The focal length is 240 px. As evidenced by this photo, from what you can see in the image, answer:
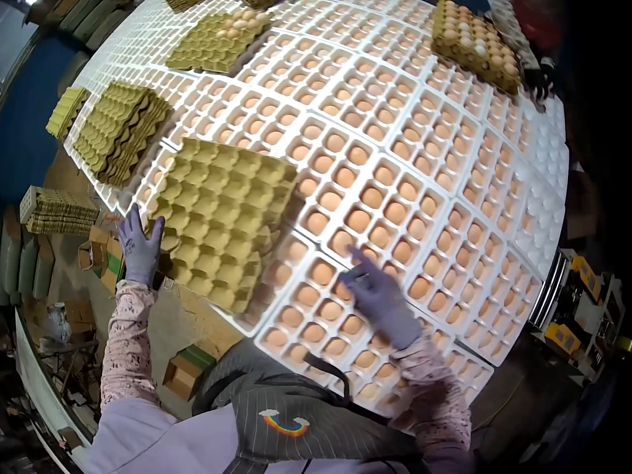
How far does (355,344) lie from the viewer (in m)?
0.447

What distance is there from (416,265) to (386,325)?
0.174 metres

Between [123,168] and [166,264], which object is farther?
[123,168]

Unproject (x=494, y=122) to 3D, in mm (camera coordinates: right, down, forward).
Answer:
(503, -302, 475)

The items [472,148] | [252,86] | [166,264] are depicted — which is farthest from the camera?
[252,86]

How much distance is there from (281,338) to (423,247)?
0.356m

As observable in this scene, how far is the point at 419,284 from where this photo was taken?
47.0 cm

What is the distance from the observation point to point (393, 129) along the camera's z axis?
0.479 meters

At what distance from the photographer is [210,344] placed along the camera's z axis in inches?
53.16

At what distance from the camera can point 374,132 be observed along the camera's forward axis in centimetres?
50.9

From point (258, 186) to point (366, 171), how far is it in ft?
0.718

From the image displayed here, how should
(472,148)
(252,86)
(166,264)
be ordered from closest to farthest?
(166,264) → (472,148) → (252,86)

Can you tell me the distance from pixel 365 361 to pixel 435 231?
30.7 centimetres

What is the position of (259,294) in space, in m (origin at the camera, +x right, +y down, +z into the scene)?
(-0.119, 0.124, 0.503)

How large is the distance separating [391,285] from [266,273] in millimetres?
269

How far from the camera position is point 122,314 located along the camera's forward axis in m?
0.282

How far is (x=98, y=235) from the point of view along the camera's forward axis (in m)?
1.098

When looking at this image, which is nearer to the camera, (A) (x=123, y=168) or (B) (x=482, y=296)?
(B) (x=482, y=296)

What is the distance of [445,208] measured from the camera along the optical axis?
1.503 ft

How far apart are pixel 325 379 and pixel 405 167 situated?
478 mm

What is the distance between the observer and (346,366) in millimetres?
451

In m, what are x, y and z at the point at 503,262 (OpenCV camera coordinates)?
(0.444, 0.061, 0.439)
